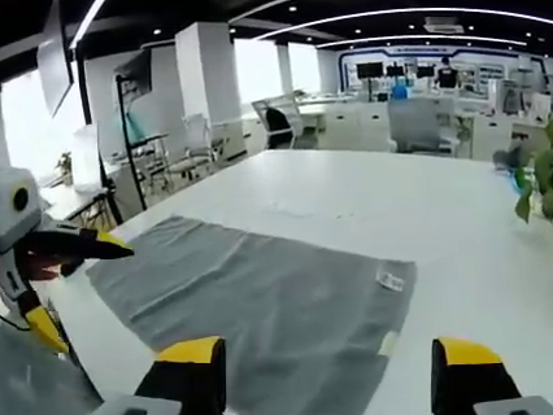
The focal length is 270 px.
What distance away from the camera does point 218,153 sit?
4183mm

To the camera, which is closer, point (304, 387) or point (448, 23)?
point (304, 387)

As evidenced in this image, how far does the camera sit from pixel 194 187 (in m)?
1.070

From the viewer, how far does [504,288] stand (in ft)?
1.007

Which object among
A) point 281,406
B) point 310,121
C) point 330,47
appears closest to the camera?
point 281,406

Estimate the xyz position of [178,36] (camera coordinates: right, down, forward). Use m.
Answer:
(-1.950, -3.143, 4.190)

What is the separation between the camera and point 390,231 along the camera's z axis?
1.743ft

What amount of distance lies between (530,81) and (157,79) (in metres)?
7.999

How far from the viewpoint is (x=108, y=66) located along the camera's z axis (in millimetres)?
4056

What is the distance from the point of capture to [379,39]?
17.998 ft

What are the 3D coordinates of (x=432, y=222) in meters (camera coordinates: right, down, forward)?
(0.337, 0.030, 0.528)

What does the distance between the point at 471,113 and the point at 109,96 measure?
5614 millimetres

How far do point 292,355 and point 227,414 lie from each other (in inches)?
4.50

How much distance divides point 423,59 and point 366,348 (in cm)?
701.5

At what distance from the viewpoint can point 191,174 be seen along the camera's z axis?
3.485m

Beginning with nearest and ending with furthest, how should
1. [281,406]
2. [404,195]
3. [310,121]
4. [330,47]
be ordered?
1. [281,406]
2. [404,195]
3. [310,121]
4. [330,47]

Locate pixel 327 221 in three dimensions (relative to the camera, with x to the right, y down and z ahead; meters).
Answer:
(0.117, 0.031, 0.621)

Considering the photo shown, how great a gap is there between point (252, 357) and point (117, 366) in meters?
0.226

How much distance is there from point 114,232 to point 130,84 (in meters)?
1.584

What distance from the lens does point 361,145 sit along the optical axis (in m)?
2.747

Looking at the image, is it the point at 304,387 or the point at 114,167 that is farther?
the point at 114,167

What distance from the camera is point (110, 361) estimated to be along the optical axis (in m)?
0.332
